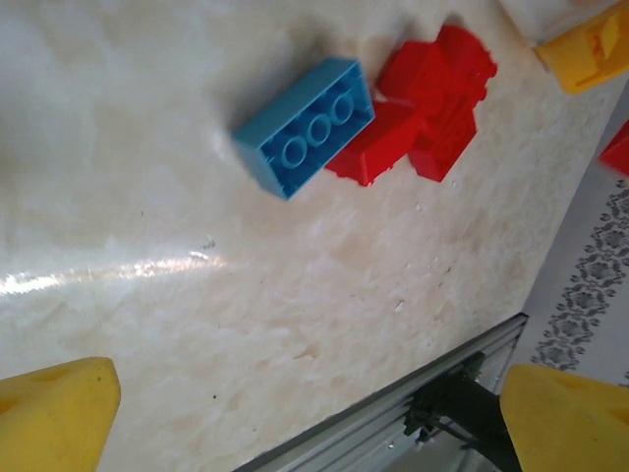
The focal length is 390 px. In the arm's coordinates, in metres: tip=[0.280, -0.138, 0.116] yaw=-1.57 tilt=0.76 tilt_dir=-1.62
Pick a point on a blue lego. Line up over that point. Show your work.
Blue lego: at (302, 130)
Going straight down, the gripper lands at: (142, 238)
Error right in the picture ≈ 0.068 m
Error up in the picture ≈ 0.037 m
Picture right, in the arm's axes = (cos(yaw), sin(yaw)) = (cos(-1.57), sin(-1.57)) = (0.001, -1.000)
Picture up, in the arm's axes = (-sin(yaw), cos(yaw)) = (1.000, 0.001)
Move = error right * picture right + error up * picture up = 0.068 * (0.001, -1.000) + 0.037 * (1.000, 0.001) = (0.037, -0.068) m
New position = tip + move = (0.280, -0.138) + (0.037, -0.068) = (0.317, -0.206) m
Length of the move = sqrt(0.037^2 + (-0.068)^2) = 0.077 m
Lined up before moving (within 0.02 m)? 0.077 >= 0.02, so no
